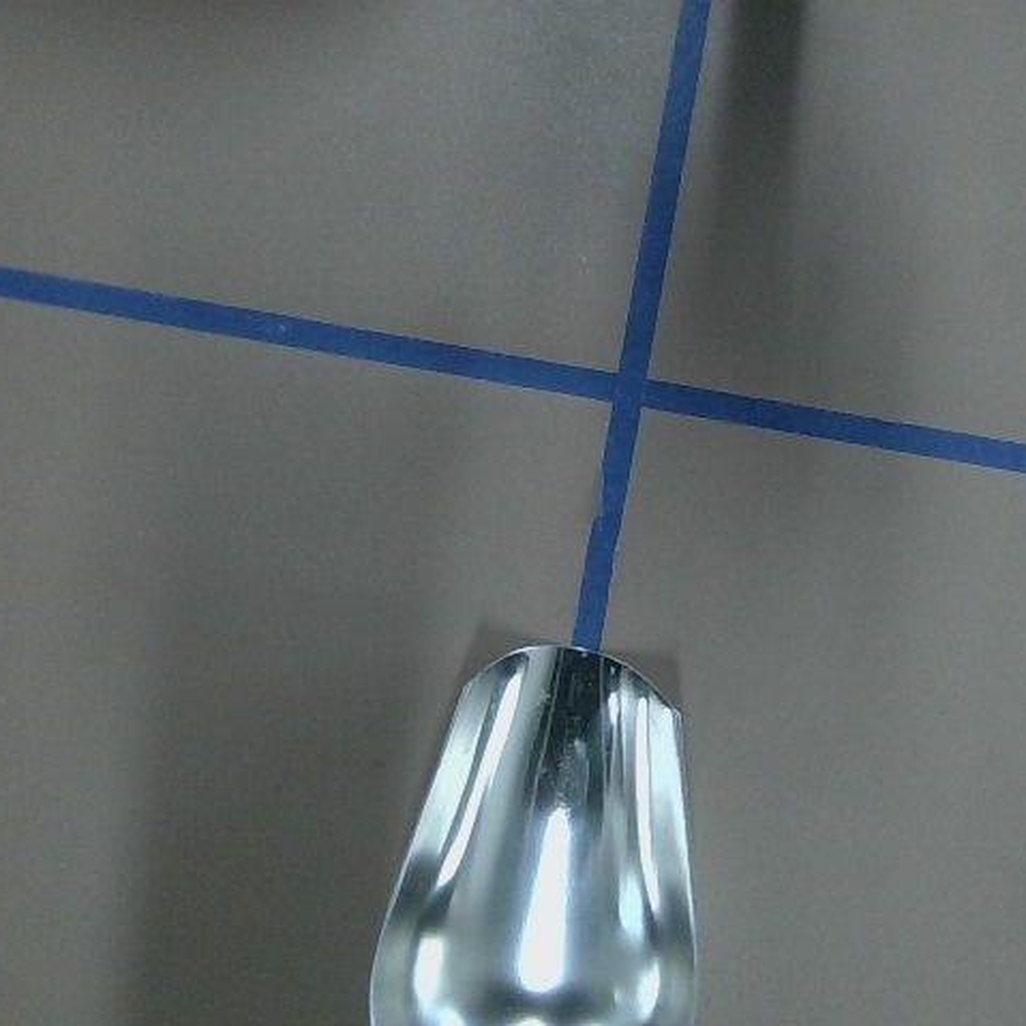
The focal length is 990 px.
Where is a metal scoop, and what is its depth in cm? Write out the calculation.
Location: (540, 911)
Opposite edges: (414, 836), (686, 836)
Apparent size = 686 - 414 = 272 px
Actual size ≈ 8.7 cm
Depth = focal length × actual size / apparent size = 990 × 8.7 / 272 = 31.7 cm
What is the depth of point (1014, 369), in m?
0.34
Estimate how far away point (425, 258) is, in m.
0.34
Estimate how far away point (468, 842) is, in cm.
31.2
